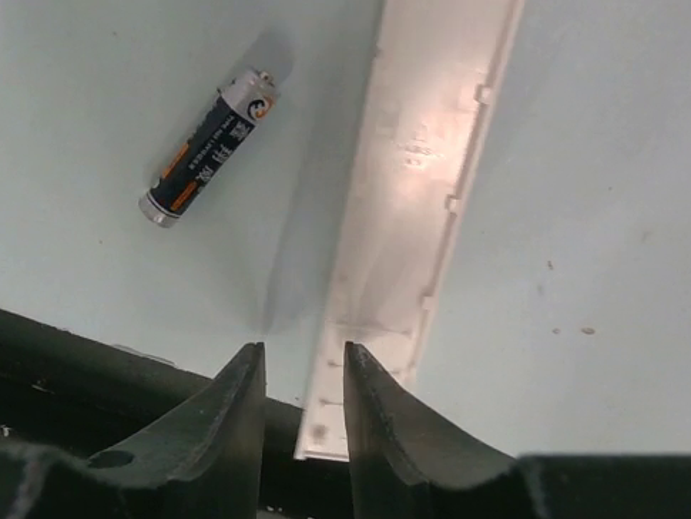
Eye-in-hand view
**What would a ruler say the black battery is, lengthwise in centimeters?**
4.5 cm.

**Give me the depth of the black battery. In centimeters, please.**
12.7 cm.

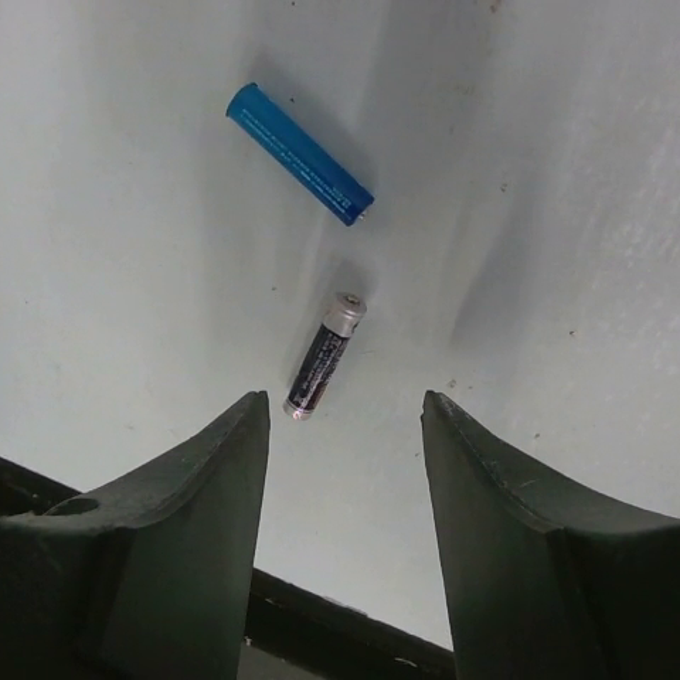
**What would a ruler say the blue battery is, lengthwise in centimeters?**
4.3 cm.

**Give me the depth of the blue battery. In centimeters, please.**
13.9 cm.

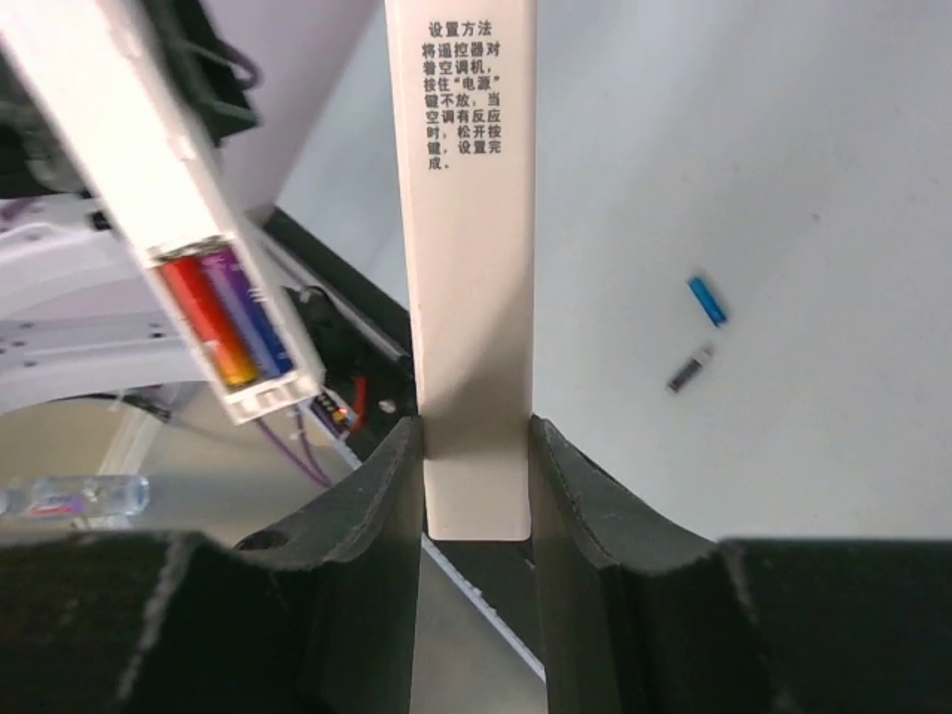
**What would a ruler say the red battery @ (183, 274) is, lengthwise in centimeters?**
4.3 cm.

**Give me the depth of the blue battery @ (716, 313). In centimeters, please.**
44.4 cm.

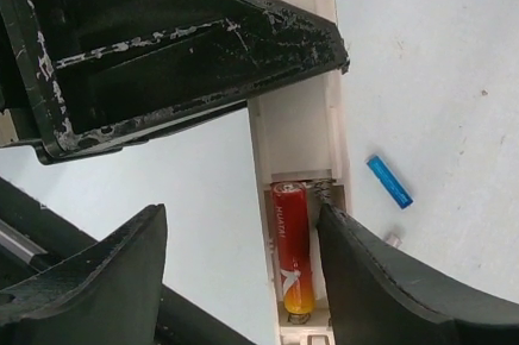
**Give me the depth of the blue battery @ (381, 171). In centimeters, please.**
34.2 cm.

